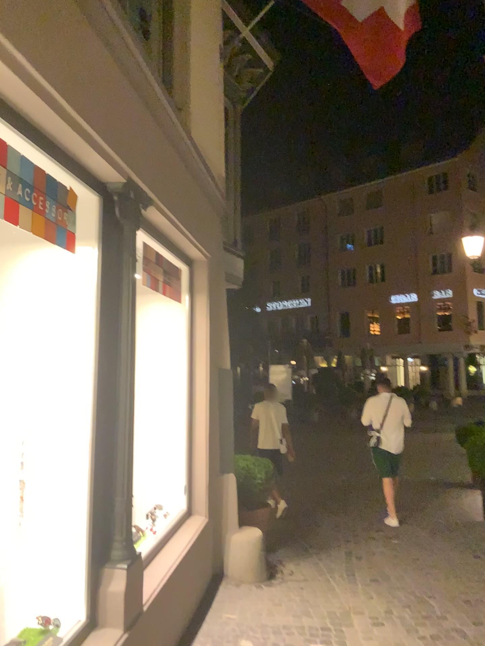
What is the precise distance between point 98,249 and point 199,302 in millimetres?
2217

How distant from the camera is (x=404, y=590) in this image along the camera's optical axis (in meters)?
4.34

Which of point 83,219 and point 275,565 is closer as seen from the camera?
point 83,219

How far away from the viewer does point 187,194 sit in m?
4.08

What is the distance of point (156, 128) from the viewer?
10.6ft

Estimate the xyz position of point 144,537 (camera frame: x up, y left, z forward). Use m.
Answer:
(-1.43, 0.63, 3.49)

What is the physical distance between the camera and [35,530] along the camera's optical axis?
270 cm

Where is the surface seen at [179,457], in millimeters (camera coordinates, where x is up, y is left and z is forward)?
(-1221, 538, 4680)

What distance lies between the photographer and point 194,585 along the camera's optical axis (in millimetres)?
4098

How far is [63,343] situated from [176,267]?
1954mm

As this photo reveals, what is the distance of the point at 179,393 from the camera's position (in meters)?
4.75

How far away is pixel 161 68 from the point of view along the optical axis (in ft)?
12.9

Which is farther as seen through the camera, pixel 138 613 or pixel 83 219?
pixel 138 613

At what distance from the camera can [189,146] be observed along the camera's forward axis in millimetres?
4062

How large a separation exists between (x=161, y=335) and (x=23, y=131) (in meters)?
2.88

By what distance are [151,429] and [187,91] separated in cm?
285

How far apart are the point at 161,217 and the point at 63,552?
2042mm

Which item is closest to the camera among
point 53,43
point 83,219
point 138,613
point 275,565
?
point 53,43

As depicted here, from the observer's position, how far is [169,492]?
15.2ft

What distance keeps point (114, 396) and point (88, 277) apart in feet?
2.09

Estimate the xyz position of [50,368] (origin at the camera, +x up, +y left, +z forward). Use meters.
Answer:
(-0.27, 0.98, 2.76)

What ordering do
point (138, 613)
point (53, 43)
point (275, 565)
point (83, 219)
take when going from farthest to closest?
point (275, 565), point (138, 613), point (83, 219), point (53, 43)
